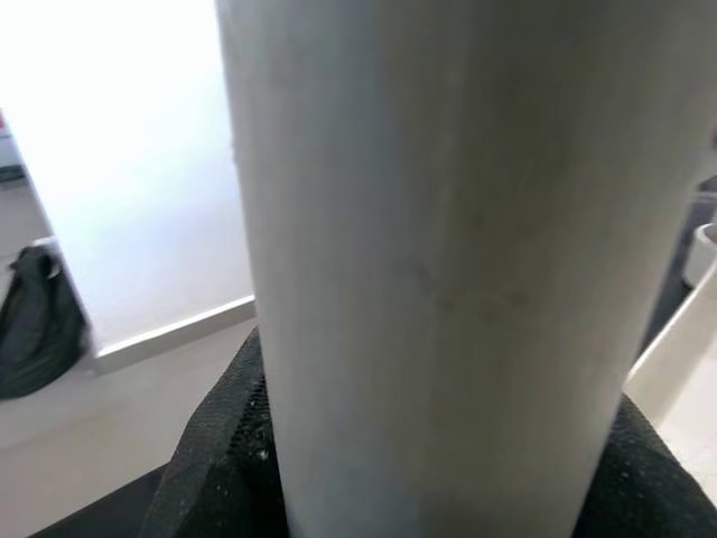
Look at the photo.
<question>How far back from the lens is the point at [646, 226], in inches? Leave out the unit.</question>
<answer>1.8</answer>
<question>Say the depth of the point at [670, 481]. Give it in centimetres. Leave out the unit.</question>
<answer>5.9</answer>
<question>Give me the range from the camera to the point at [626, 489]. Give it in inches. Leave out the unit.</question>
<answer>2.4</answer>
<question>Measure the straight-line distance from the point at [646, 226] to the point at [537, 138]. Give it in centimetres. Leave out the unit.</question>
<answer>1.7</answer>
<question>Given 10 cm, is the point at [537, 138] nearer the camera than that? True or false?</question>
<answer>true</answer>
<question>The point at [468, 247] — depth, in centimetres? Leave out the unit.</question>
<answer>4.5</answer>
